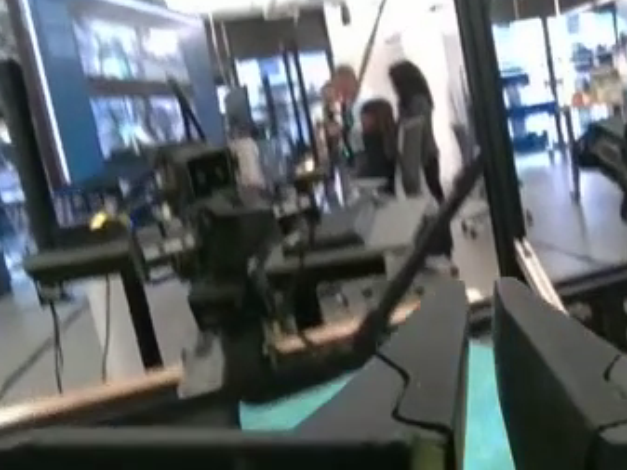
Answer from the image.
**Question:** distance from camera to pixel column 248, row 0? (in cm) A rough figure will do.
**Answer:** 479

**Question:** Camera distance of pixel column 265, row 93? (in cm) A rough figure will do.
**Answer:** 495

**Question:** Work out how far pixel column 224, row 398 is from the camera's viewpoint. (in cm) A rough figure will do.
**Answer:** 74

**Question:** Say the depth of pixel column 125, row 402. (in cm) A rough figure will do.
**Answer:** 78

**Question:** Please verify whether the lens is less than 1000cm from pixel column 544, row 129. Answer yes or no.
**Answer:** yes

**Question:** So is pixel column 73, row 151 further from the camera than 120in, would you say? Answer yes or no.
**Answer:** no

